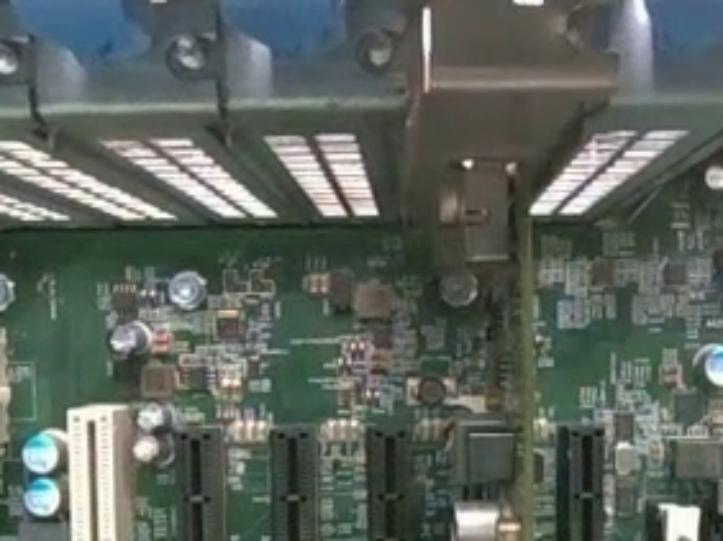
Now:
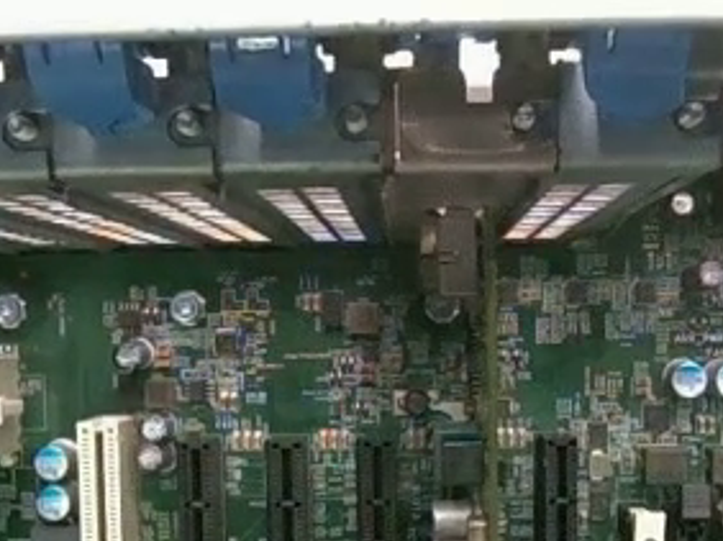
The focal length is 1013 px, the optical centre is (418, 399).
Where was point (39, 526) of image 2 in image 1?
[27, 522]
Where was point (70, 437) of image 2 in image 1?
[61, 426]
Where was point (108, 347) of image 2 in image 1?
[103, 331]
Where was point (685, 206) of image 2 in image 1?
[719, 181]
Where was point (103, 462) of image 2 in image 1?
[96, 453]
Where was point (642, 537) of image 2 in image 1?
[674, 534]
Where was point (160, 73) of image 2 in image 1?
out of view
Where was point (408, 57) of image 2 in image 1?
out of view
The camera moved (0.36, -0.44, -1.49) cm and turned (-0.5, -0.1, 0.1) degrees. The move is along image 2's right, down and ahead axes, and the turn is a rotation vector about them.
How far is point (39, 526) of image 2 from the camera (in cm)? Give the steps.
In image 1: (27, 522)
Lens distortion: small
Corrected for the turn = (27, 522) rotated by (0.5, 0.1, -0.1) degrees = (30, 514)
Disparity in y = 514 − 526 = -12 px
Pixels from centre = 514 − 399 = 115 px
Depth = (focal length × move down − pixels from centre × move ahead) / disparity = (1013 × (-0.44) − 115 × (-1.49)) / (-12) = (-445.72 − (-171.35)) / (-12) = -274.37 / (-12) = 22.9 cm
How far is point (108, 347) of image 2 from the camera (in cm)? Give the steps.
In image 1: (103, 331)
Lens distortion: small
Corrected for the turn = (103, 331) rotated by (0.5, 0.1, -0.1) degrees = (105, 323)
Disparity in y = 323 − 347 = -24 px
Pixels from centre = 323 − 399 = -76 px
Depth = (focal length × move down − pixels from centre × move ahead) / disparity = (1013 × (-0.44) − (-76) × (-1.49)) / (-24) = (-445.72 − 113.24) / (-24) = -558.96 / (-24) = 23.3 cm
